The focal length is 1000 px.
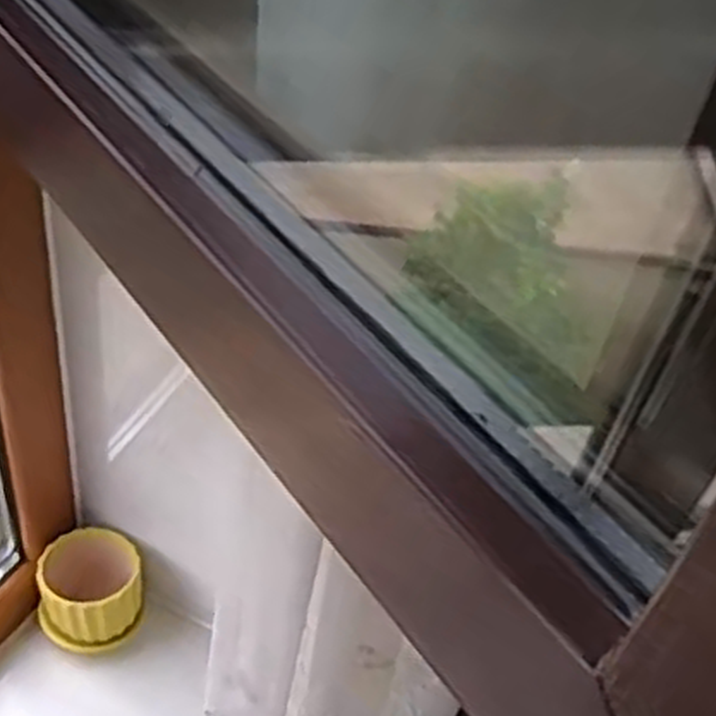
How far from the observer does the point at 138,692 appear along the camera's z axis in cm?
79.6

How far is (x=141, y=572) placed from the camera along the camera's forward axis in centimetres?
79.5

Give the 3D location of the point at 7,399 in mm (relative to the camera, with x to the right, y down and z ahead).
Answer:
(-260, 29, 716)

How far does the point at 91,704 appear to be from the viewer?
2.601 ft

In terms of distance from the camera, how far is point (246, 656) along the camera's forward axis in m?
0.564

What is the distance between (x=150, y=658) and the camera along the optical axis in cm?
81.4

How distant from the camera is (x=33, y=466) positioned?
0.765 meters

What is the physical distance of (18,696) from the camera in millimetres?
798

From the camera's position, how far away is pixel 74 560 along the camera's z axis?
2.561 feet

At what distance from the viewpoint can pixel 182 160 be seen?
0.332 metres

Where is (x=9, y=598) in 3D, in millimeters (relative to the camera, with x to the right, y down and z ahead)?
(-295, 202, 794)
